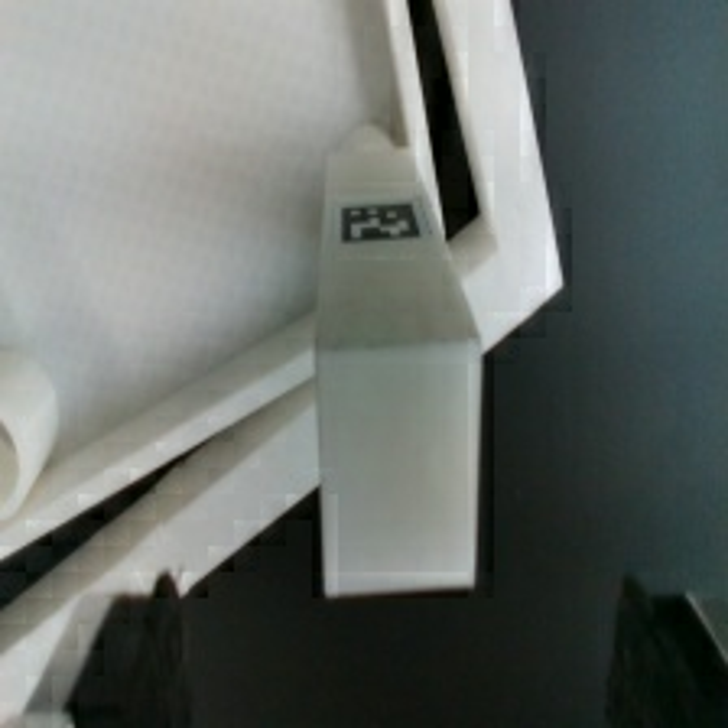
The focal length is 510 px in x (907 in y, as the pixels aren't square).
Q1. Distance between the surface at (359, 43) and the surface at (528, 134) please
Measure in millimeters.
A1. 67 mm

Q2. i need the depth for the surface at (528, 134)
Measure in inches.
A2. 7 in

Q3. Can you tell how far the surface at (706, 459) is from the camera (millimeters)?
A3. 254 mm

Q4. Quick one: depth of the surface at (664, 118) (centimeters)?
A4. 22 cm

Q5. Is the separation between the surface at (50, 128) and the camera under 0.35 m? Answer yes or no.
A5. Yes

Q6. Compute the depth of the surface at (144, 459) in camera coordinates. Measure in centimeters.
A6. 21 cm

